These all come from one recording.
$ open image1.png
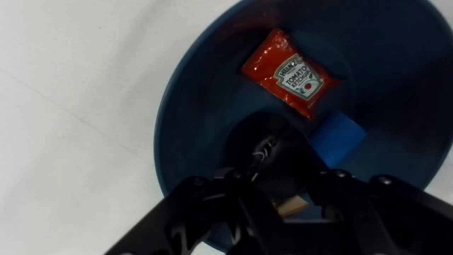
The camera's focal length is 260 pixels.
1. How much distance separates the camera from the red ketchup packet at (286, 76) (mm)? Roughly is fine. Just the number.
176
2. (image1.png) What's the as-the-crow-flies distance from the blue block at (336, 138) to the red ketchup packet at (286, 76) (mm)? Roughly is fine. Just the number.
60
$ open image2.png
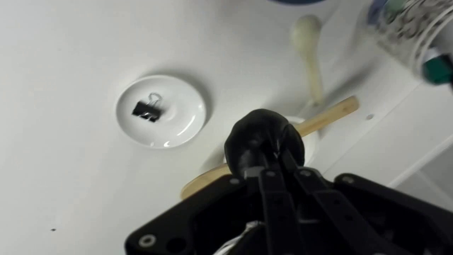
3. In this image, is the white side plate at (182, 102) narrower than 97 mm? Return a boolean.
false
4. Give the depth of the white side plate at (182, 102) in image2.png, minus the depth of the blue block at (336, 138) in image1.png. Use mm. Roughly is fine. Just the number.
185
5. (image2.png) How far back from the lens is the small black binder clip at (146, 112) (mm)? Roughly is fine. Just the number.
364
